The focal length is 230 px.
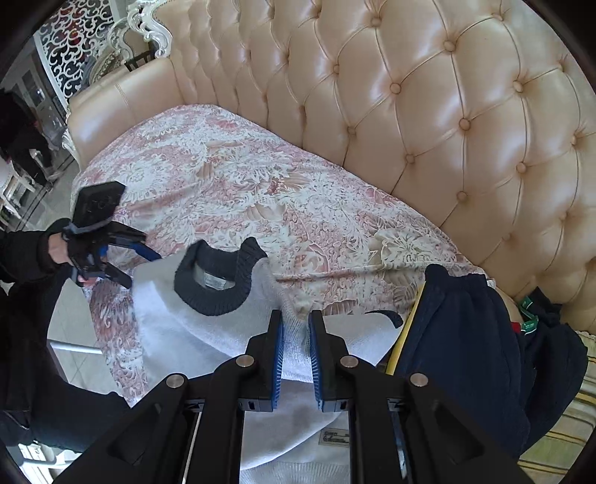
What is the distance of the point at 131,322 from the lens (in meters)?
0.31

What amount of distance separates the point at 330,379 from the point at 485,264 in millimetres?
530

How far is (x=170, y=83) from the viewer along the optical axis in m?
0.66

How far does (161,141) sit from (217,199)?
1.138 feet

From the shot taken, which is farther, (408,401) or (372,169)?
(372,169)

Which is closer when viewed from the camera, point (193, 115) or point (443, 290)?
point (443, 290)

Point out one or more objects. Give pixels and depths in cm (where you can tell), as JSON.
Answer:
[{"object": "cream tufted backrest", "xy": [409, 111], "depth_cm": 32.2}, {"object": "dark ribbed collar", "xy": [216, 294]}, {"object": "light grey knitted sweater", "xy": [208, 335]}, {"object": "pink floral cover", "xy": [260, 194], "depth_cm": 44.3}]

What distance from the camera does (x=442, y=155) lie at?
0.33 m

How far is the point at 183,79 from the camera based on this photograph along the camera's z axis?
24.02 inches

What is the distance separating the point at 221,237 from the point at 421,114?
1.380 ft

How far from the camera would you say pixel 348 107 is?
1.368 ft

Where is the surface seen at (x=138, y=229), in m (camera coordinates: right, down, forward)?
(-0.337, -0.059, 0.406)

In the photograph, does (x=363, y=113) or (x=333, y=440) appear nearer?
(x=333, y=440)

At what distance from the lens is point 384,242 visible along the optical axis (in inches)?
16.01

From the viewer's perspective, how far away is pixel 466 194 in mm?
340

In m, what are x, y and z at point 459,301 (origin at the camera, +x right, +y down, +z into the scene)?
(0.256, 0.069, 0.286)

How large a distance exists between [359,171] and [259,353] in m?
0.50

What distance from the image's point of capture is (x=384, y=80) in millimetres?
328
